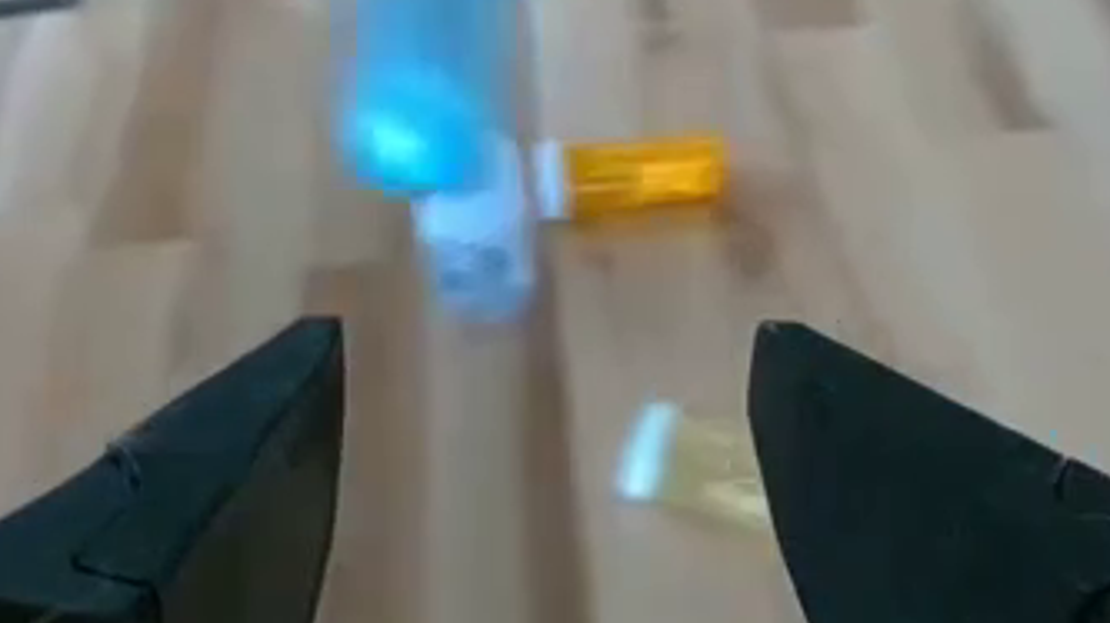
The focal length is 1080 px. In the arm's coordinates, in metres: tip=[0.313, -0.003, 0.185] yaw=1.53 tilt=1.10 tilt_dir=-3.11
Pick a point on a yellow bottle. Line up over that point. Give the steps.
Yellow bottle: at (601, 178)
Spot straight below the gripper: below the picture
Offset right in the picture ≈ 0.008 m
Offset up in the picture ≈ 0.191 m
Picture right, in the arm's axes = (cos(yaw), sin(yaw)) = (cos(1.53), sin(1.53)) = (0.041, 0.999)
Picture up, in the arm's axes = (-sin(yaw), cos(yaw)) = (-0.999, 0.041)
Move = offset right · picture right + offset up · picture up = 0.008 · (0.041, 0.999) + 0.191 · (-0.999, 0.041) = (-0.190, 0.016) m
New position = tip + move = (0.313, -0.003) + (-0.190, 0.016) = (0.123, 0.013) m
Length of the move = √((-0.190)² + 0.016²) = 0.191 m
Lined up before moving (within 0.02 m)? 0.191 ≥ 0.02, so no
